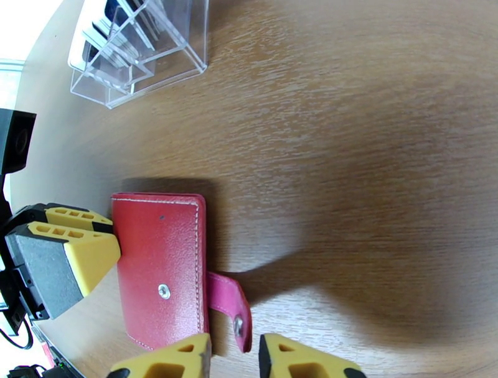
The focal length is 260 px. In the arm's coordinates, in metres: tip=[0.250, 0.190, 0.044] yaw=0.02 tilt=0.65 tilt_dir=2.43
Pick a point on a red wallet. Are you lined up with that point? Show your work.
Red wallet: pixel (168, 290)
Spot straight below the gripper: (285, 301)
Error right in the picture ≈ -0.063 m
Error up in the picture ≈ -0.002 m
Picture right, in the arm's axes = (cos(yaw), sin(yaw)) = (cos(0.02), sin(0.02)) = (1.000, 0.020)
Picture up, in the arm's axes = (-sin(yaw), cos(yaw)) = (-0.020, 1.000)
Move = error right × picture right + error up × picture up = -0.063 × (1.000, 0.020) + (-0.002) × (-0.020, 1.000) = (-0.063, -0.003) m
Target = tip + move = (0.250, 0.190) + (-0.063, -0.003) = (0.187, 0.187) m
Length of the move = √((-0.063)² + (-0.003)²) = 0.063 m
Lined up (within 0.02 m)? 0.063 ≥ 0.02, so no
